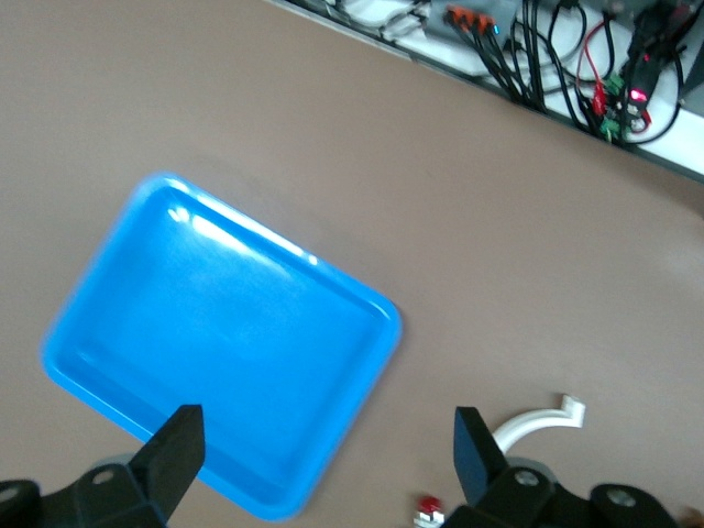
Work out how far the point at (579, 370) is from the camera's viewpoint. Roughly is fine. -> 460 mm
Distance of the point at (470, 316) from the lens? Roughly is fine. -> 470 mm
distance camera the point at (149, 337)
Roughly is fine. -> 485 mm
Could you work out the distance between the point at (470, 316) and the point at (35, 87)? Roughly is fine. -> 584 mm
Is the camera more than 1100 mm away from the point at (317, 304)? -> No
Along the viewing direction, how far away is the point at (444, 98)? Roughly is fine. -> 484 mm
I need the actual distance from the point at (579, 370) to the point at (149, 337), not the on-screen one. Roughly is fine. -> 481 mm
